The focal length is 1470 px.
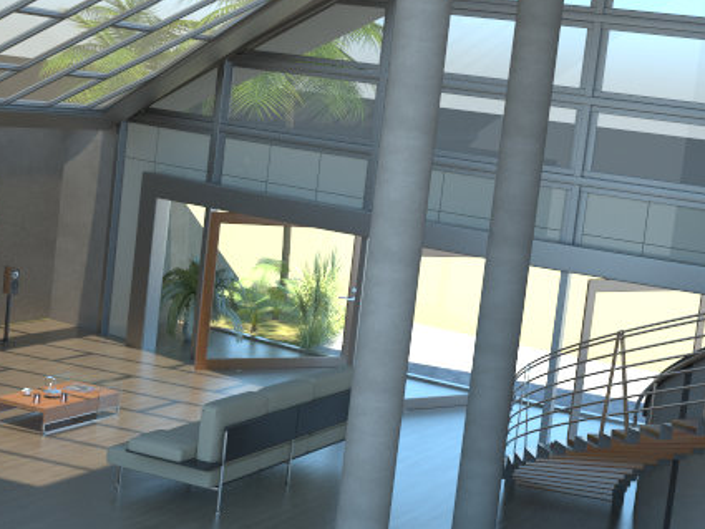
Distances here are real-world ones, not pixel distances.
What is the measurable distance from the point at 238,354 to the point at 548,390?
4.30m

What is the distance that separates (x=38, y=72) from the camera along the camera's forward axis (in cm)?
1656

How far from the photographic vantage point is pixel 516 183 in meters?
12.2

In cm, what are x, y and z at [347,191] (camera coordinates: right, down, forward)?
(-5, -87, 1754)

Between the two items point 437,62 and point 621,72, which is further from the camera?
point 621,72

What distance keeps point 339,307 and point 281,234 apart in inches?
53.8

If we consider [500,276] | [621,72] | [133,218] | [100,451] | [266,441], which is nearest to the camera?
[500,276]

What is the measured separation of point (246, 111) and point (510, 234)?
22.6 ft

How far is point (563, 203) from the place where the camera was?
53.1ft

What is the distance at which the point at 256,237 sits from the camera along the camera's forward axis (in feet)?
60.7

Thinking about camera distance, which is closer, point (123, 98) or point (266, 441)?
point (266, 441)

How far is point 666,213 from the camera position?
15.7 m

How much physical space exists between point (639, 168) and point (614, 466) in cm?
439

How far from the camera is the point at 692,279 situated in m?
15.3

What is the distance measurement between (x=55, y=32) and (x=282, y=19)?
327cm

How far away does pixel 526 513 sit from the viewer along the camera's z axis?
13539 millimetres

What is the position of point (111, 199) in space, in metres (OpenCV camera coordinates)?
(-3.18, -0.86, 19.84)

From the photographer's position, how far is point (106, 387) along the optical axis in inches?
603

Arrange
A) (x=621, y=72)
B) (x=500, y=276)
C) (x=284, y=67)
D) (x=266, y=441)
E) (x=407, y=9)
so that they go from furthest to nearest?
(x=284, y=67) → (x=621, y=72) → (x=266, y=441) → (x=500, y=276) → (x=407, y=9)

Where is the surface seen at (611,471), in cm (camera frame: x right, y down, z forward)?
(227, 182, 1280)

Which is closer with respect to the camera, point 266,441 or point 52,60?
point 266,441

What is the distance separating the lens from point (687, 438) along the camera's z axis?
10.5m

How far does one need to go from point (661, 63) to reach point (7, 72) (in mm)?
7050
